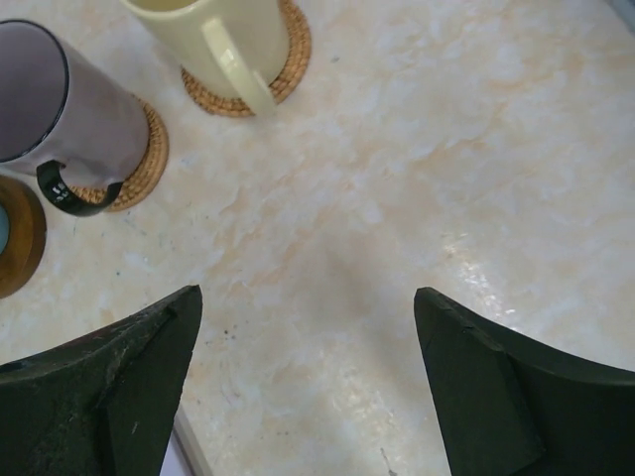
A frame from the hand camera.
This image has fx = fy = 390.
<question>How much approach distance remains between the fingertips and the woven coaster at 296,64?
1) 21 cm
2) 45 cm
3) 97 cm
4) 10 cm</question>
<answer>1</answer>
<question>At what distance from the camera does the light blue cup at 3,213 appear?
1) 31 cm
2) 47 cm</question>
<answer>1</answer>
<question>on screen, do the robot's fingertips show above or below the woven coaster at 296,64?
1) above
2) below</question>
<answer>2</answer>
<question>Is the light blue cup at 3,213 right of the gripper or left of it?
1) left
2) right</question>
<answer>1</answer>
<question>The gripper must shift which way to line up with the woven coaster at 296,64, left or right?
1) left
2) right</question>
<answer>1</answer>
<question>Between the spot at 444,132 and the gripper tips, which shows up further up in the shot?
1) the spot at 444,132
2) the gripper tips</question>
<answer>1</answer>
